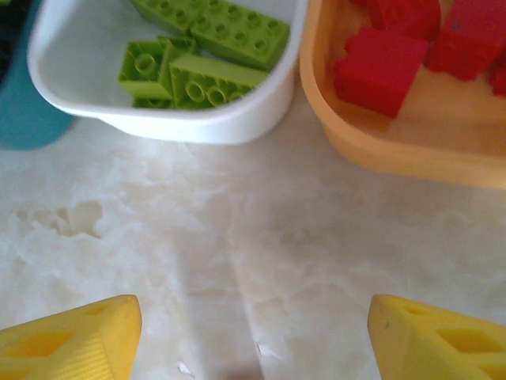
**Question:** What's the lateral misalignment of the white container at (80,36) relative to the jaws in inches? Round it.
**Answer:** 5 inches left.

**Question:** The small green brick at (145,74) vs. the lime green lego at (175,16) — which is nearer the gripper?
**Answer:** The small green brick.

**Question:** How far is the lime green studded plastic brick at (236,33) from where the fingertips are in inches? Round it.
**Answer:** About 7 inches.

**Question:** Need the vertical delta between the gripper's pointing axis and the white container in end-effector coordinates. Give it in inches. Round it.
**Answer:** 3 inches up.

**Question:** How far does the TCP still need to travel forward to reach the level of the white container in inches? Round it.
**Answer:** About 7 inches.

